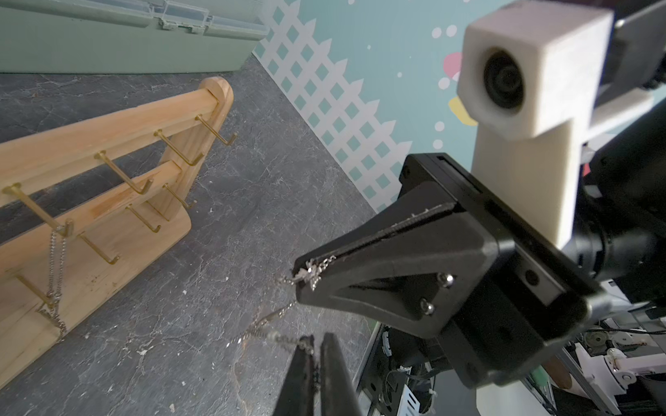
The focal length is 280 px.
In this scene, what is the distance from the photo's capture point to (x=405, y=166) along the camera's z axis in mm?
166

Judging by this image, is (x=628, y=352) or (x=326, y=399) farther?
(x=628, y=352)

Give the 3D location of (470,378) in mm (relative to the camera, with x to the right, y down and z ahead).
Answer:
(63, 73, 134)

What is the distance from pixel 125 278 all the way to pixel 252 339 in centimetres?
15.3

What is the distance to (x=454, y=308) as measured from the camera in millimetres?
133

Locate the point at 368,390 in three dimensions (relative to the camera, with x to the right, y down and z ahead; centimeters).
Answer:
(4.8, 24.3, 40.4)

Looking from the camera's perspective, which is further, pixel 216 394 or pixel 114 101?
pixel 114 101

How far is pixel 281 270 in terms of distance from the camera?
1.350 ft

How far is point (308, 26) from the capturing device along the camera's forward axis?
669 millimetres

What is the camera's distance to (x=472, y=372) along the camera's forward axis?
133 mm

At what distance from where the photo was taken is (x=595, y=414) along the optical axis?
109.4 cm

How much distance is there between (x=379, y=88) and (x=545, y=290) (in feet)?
2.019

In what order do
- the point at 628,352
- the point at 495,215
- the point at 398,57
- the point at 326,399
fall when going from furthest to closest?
the point at 628,352 > the point at 398,57 > the point at 495,215 > the point at 326,399

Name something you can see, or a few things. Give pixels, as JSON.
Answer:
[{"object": "necklace", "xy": [309, 274]}]

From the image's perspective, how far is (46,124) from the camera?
28.6 cm

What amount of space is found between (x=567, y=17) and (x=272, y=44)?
30.88 inches

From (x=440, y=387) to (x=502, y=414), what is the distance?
200 mm

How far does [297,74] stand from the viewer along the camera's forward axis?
28.56 inches
